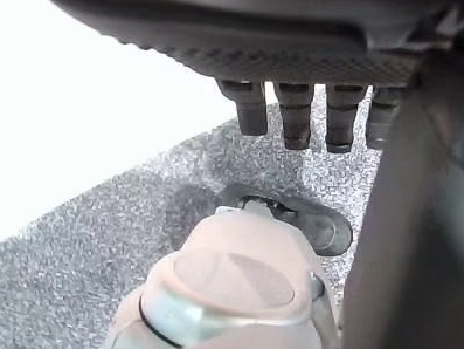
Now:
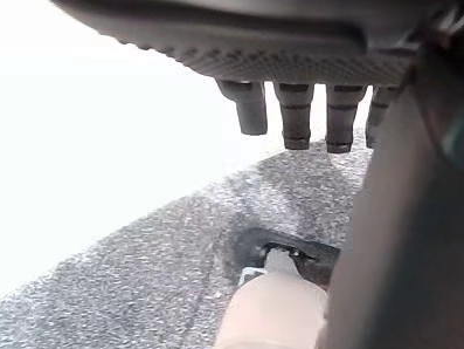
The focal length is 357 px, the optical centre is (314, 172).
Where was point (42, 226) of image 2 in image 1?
[9, 186]
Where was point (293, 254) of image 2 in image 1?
[272, 206]
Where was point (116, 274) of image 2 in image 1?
[92, 232]
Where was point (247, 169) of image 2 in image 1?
[225, 124]
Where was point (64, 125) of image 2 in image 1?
[29, 81]
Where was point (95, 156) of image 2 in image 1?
[63, 112]
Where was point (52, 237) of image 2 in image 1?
[20, 196]
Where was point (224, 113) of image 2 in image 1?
hidden
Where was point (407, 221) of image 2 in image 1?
on the gripper
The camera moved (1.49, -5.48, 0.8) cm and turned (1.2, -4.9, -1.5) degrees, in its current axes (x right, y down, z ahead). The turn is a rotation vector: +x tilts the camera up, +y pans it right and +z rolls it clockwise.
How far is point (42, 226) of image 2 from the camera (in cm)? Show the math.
In image 1: (9, 186)
Lens distortion: small
Without the rotation = (9, 186) rotated by (-1.2, 4.9, 1.5) degrees = (58, 185)
Disparity in y = 185 - 226 = -41 px
Pixels from centre = 185 - 172 = 13 px
Depth = (focal length * move down - pixels from centre * move ahead) / disparity = (357 * (-5.48) - 13 * 0.8) / (-41) = (-1956.36 - 10.4) / (-41) = -1966.76 / (-41) = 48.0 cm
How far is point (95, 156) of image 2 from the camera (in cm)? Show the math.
In image 1: (63, 112)
Lens distortion: small
Without the rotation = (63, 112) rotated by (-1.2, 4.9, 1.5) degrees = (108, 117)
Disparity in y = 117 - 156 = -39 px
Pixels from centre = 117 - 172 = -55 px
Depth = (focal length * move down - pixels from centre * move ahead) / disparity = (357 * (-5.48) - (-55) * 0.8) / (-39) = (-1956.36 - (-44)) / (-39) = -1912.36 / (-39) = 49.0 cm
